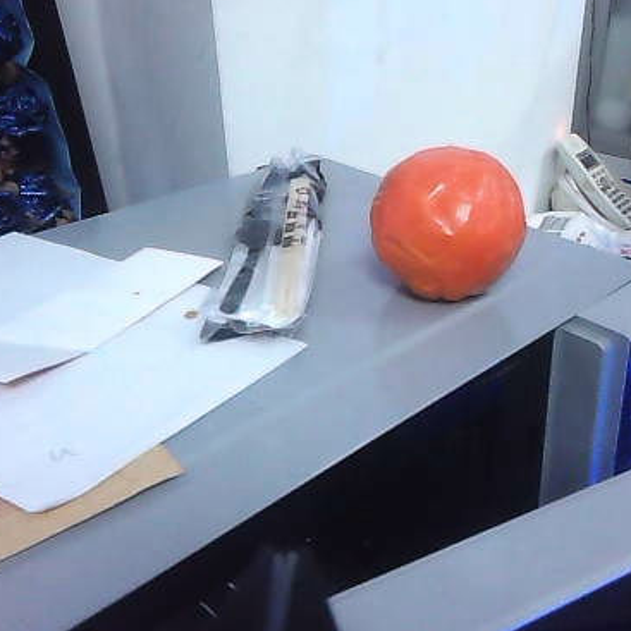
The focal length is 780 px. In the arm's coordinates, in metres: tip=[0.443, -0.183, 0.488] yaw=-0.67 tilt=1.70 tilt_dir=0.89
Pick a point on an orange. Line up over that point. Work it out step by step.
Orange: pixel (449, 222)
Where the gripper would land: below the picture
Offset right in the picture ≈ 0.043 m
Offset up in the picture ≈ 0.256 m
Picture right, in the arm's axes = (cos(yaw), sin(yaw)) = (cos(-0.67), sin(-0.67)) = (0.784, -0.621)
Picture up, in the arm's axes = (-sin(yaw), cos(yaw)) = (0.621, 0.784)
Move = offset right × picture right + offset up × picture up = 0.043 × (0.784, -0.621) + 0.256 × (0.621, 0.784) = (0.193, 0.174) m
Goal = tip + move = (0.443, -0.183) + (0.193, 0.174) = (0.636, -0.009) m
Distance to move = √(0.193² + 0.174²) = 0.260 m
Already lined up (within 0.02 m)? 0.260 ≥ 0.02, so no
